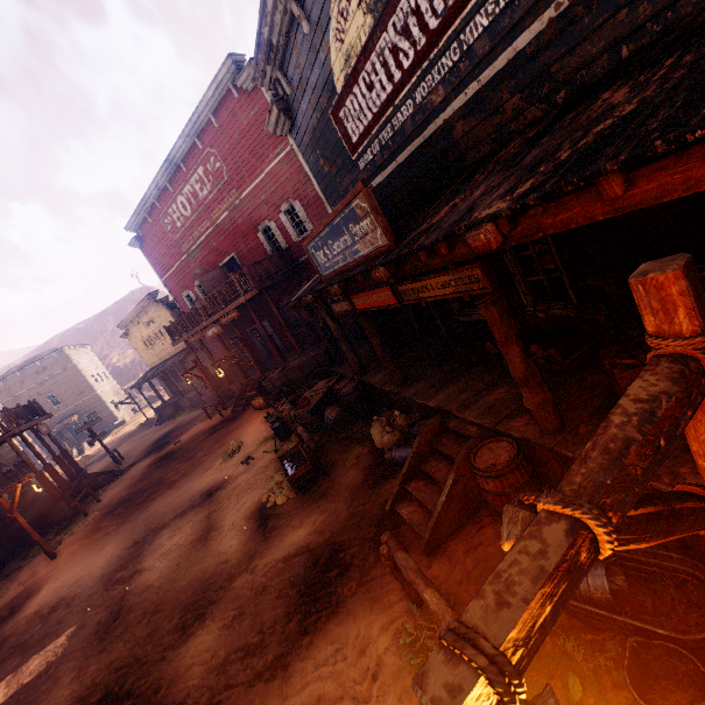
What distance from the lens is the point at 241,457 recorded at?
12784 mm

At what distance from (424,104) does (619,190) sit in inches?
183

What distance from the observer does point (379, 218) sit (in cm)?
457

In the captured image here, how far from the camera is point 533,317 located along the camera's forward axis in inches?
245

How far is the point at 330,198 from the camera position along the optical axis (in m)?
10.2

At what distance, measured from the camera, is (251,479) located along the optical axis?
35.1 feet

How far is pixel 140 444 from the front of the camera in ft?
87.2

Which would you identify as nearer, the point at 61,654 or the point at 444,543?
the point at 444,543

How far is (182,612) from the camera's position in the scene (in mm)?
6903

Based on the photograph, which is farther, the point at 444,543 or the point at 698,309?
the point at 444,543

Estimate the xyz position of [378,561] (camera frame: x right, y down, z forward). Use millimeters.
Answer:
(376, 3084, 5545)

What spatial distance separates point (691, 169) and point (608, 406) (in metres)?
3.29

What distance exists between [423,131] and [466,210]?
343cm

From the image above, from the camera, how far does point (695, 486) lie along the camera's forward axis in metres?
1.75

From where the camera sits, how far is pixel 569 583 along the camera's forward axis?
1001mm

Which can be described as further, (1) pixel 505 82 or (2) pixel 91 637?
(2) pixel 91 637

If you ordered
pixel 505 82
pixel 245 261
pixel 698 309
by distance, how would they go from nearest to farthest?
pixel 698 309 < pixel 505 82 < pixel 245 261

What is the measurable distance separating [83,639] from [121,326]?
100ft

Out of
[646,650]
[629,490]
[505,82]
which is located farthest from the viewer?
[505,82]

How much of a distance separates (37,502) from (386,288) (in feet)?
81.2

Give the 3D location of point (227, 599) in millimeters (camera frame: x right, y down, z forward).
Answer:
(-2176, 4300, 6535)

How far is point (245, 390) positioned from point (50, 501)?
35.3 ft

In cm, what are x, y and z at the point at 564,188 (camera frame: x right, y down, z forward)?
(122, -95, 213)
